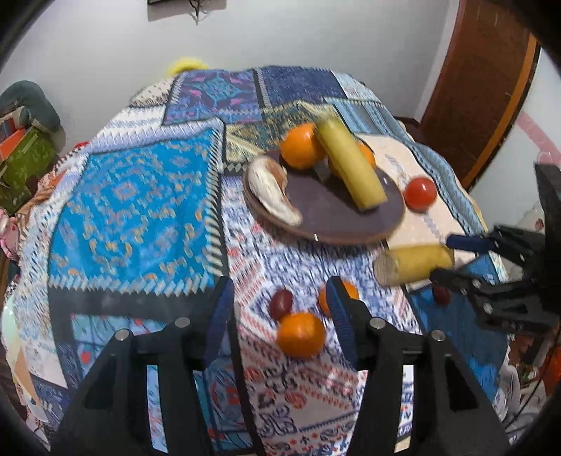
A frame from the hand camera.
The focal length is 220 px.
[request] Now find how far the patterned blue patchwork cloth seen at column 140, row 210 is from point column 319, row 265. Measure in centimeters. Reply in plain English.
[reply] The 3D distance between point column 319, row 265 and the patterned blue patchwork cloth seen at column 140, row 210 comes to 20.3 centimeters.
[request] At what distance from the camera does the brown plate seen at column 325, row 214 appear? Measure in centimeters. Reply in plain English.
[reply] Relative to the camera, the brown plate seen at column 325, row 214 sits at a depth of 22.8 centimeters.
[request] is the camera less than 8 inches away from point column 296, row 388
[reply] yes
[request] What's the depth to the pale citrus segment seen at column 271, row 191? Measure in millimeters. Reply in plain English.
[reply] The pale citrus segment seen at column 271, row 191 lies at roughly 199 millimeters from the camera.
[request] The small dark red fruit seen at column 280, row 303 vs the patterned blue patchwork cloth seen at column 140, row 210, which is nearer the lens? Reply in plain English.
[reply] The small dark red fruit seen at column 280, row 303 and the patterned blue patchwork cloth seen at column 140, row 210 differ in depth, and the closer of them is the small dark red fruit.
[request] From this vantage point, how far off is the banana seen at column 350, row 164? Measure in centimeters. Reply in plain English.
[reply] The banana seen at column 350, row 164 has a depth from the camera of 21.1 centimeters.
